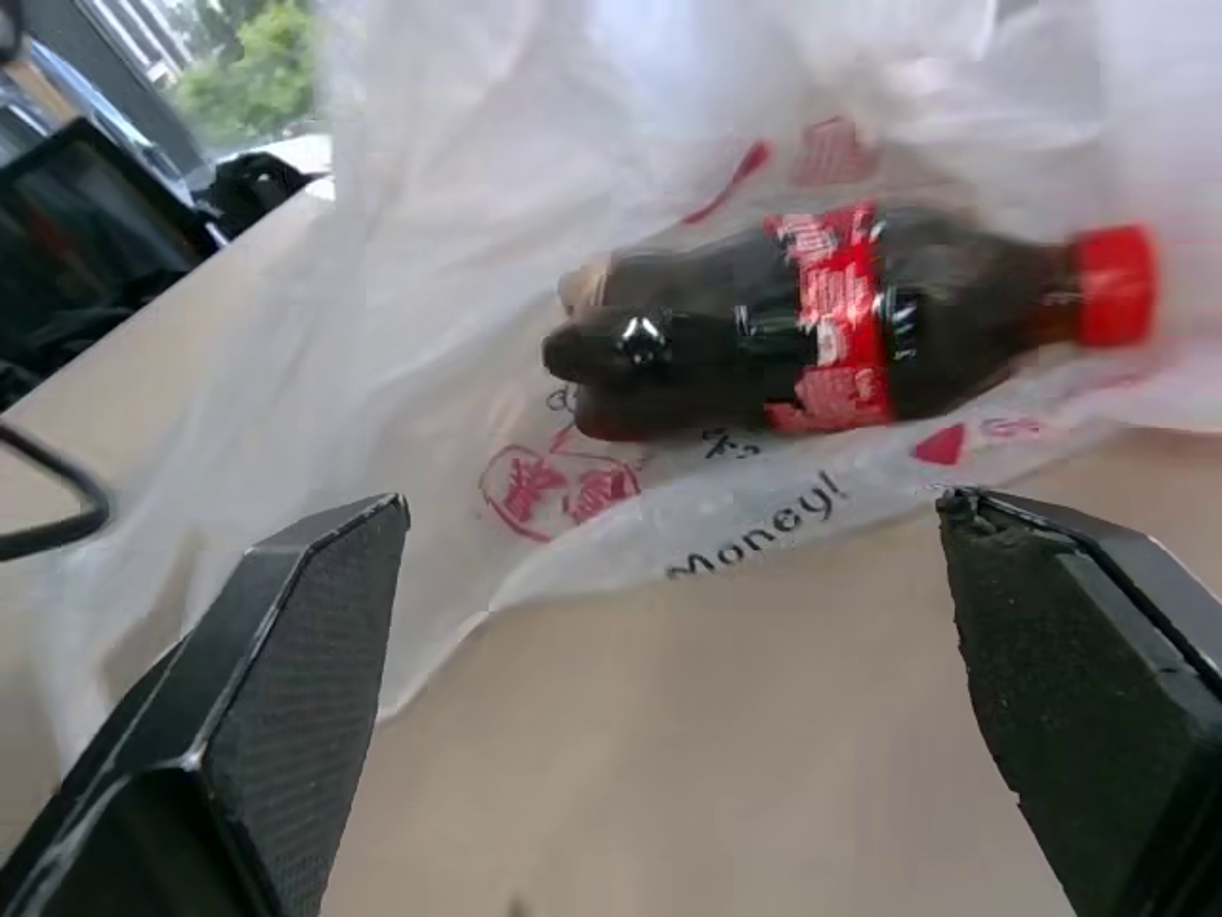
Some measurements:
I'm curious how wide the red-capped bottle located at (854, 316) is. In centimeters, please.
Close to 5.3 centimeters.
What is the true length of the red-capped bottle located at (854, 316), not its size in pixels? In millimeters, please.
Looks like 141 millimeters.
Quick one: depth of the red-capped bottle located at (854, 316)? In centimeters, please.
16.8 centimeters from the camera.
